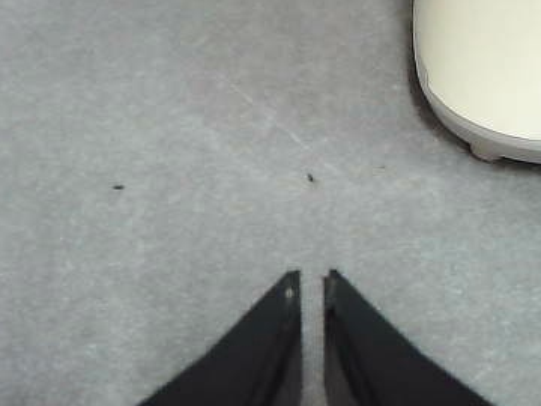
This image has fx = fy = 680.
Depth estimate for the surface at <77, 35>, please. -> Depth: 33.2 centimetres.
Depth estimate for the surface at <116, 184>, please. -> Depth: 26.3 centimetres.
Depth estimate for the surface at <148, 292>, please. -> Depth: 22.9 centimetres.
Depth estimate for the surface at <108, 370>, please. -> Depth: 21.1 centimetres.
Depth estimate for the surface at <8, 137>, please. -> Depth: 28.5 centimetres.
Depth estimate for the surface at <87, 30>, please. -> Depth: 33.5 centimetres.
